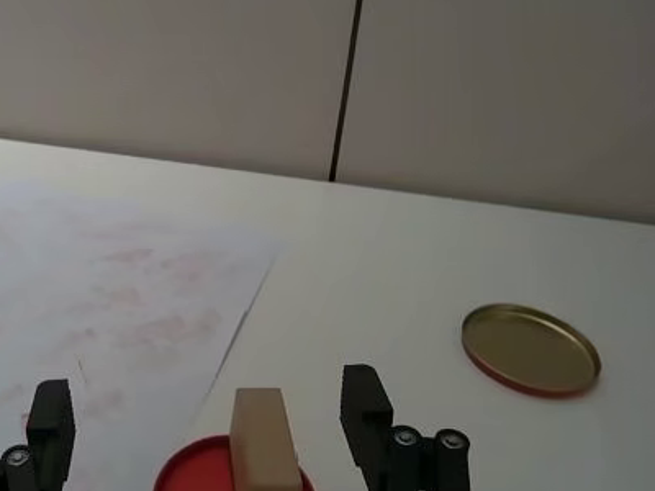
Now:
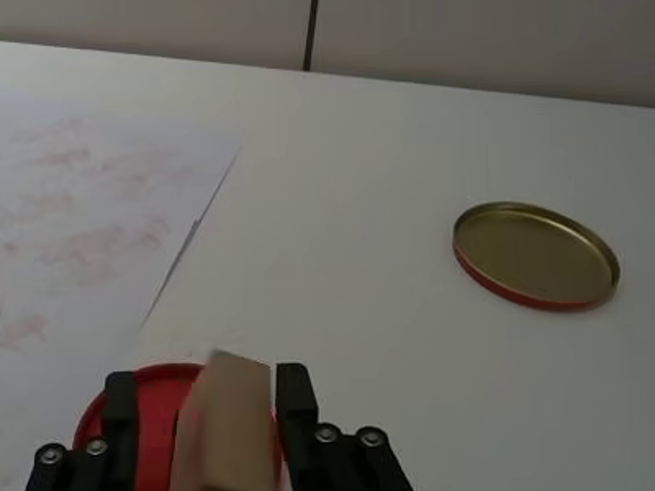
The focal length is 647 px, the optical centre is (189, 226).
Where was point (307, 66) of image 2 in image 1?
[332, 176]
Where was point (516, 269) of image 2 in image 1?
[514, 361]
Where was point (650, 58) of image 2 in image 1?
[628, 179]
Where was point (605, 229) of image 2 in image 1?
[590, 329]
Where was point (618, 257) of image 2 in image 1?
[599, 353]
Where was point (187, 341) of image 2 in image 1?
hidden
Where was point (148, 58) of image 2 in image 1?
[194, 166]
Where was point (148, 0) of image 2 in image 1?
[196, 119]
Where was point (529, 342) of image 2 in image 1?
[525, 424]
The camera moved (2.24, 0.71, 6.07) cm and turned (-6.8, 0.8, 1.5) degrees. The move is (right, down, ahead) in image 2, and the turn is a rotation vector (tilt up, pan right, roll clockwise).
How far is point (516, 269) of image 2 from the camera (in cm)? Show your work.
In image 1: (514, 361)
Lens distortion: small
With the camera's turn undone = (514, 361) rotated by (6.8, -0.8, -1.5) degrees = (500, 274)
Shift in x = 500 - 516 = -16 px
Pixels from centre = 500 - 189 = 311 px
Depth = (focal length * move right - pixels from centre * move ahead) / shift = (647 * 2.24 - 311 * 6.07) / (-16) = (1449.28 - 1887.77) / (-16) = -438.49 / (-16) = 27.4 cm
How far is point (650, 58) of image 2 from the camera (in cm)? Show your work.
In image 1: (628, 179)
Lens distortion: too large to triangulate
Estimated depth ~ 38.3 cm
